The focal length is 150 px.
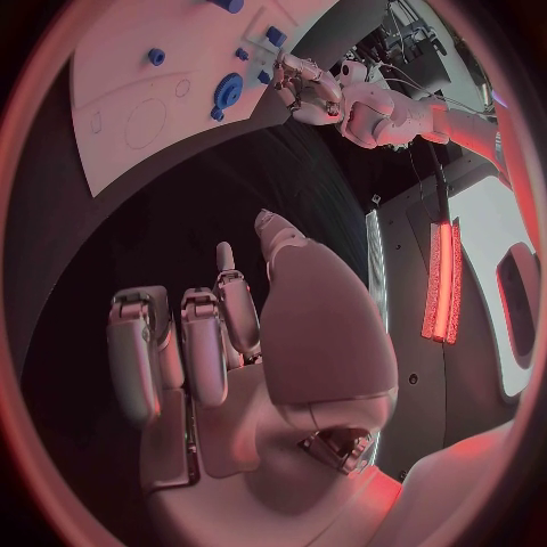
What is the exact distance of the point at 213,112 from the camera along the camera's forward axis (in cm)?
21.7

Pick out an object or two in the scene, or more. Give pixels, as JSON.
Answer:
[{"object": "board", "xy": [137, 81]}]
